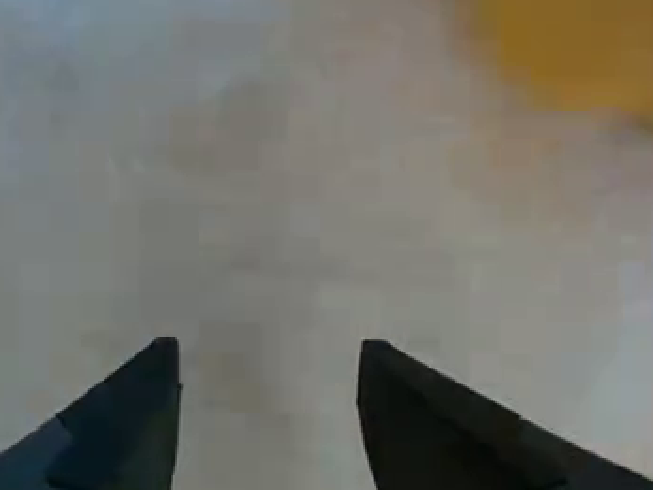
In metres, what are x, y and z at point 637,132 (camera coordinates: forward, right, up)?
(0.178, 0.081, 0.030)

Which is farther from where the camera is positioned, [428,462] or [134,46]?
[134,46]

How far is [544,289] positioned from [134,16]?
123mm

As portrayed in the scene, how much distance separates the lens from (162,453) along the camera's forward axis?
8.3 centimetres

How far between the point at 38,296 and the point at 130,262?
2.2 cm

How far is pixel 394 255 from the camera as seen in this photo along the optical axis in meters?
0.155

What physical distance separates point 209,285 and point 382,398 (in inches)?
2.39

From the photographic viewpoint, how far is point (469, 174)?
6.43 inches

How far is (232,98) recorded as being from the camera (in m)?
0.149

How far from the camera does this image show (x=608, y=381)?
0.166 meters

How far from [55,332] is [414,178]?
0.095 metres

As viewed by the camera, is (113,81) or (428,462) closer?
(428,462)

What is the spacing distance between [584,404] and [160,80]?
13.2cm

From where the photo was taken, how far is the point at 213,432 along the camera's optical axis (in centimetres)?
13.7

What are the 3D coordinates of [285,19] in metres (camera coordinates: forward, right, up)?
(0.156, -0.011, 0.056)

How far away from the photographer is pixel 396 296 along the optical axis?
6.04 inches

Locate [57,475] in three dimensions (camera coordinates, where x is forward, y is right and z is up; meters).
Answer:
(0.056, -0.026, -0.023)

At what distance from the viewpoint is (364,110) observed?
0.518ft

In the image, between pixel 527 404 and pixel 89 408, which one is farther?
pixel 527 404

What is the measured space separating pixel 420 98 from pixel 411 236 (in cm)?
3.6

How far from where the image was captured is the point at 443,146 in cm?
16.2
